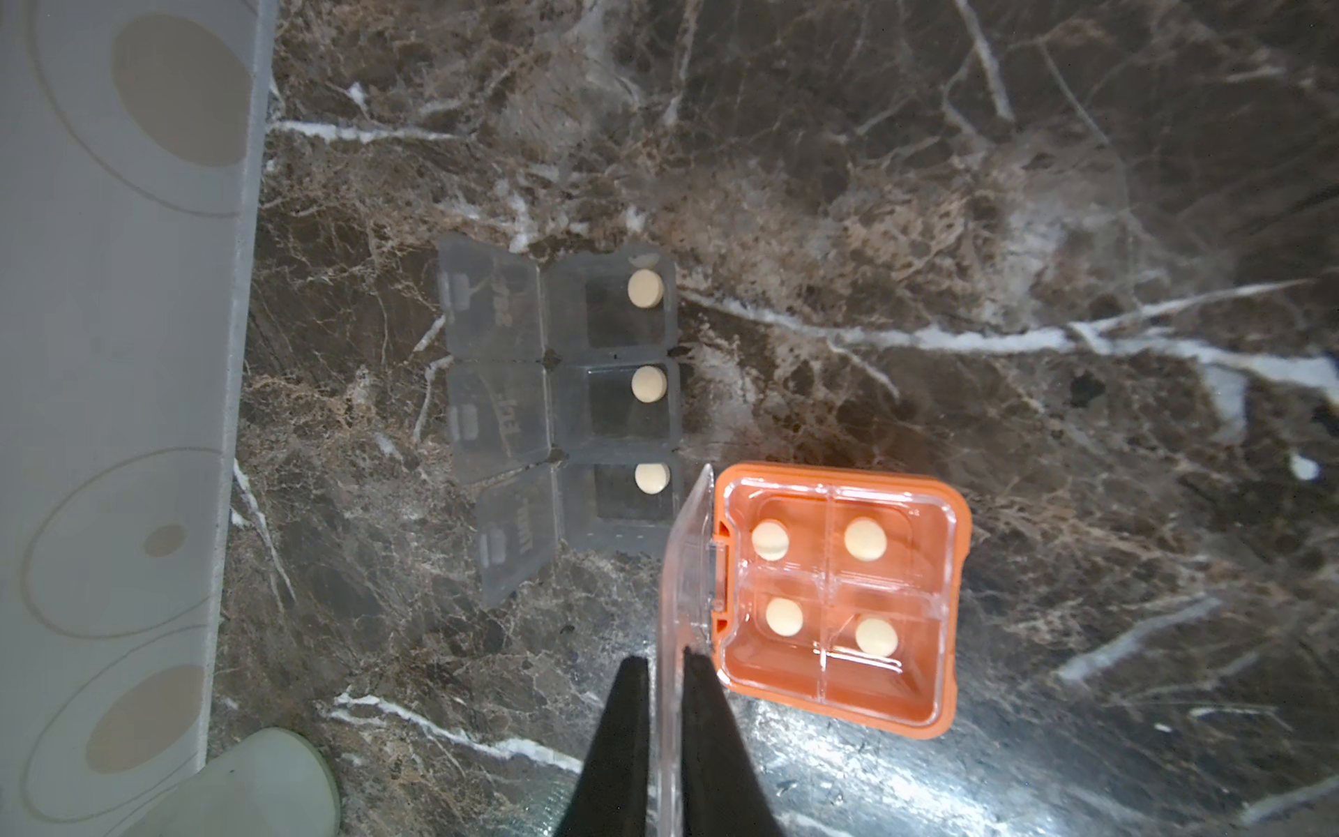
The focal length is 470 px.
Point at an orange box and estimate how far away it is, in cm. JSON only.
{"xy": [825, 660], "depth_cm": 13.2}
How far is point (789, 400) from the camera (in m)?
0.148
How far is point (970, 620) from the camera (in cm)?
14.0
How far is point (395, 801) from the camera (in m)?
0.213
